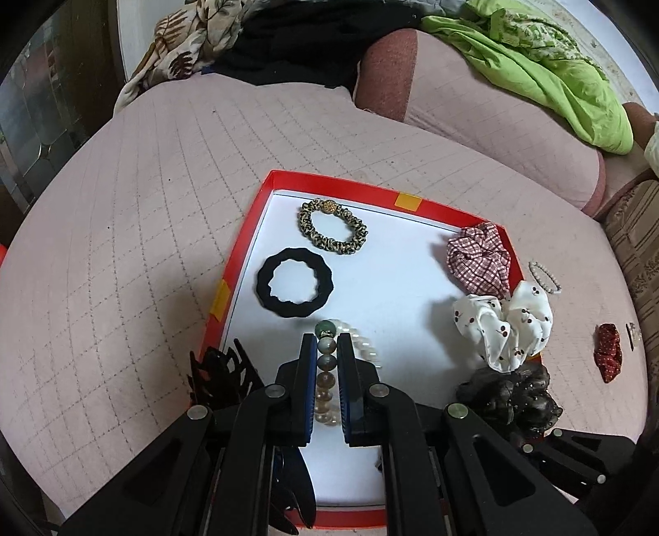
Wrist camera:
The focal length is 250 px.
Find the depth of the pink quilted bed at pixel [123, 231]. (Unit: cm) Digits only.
19

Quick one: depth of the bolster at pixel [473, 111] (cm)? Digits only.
37

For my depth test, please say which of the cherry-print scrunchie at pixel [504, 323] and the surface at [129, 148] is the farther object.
surface at [129, 148]

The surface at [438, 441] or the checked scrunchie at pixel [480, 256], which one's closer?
surface at [438, 441]

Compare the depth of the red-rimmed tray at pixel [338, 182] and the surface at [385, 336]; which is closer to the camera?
surface at [385, 336]

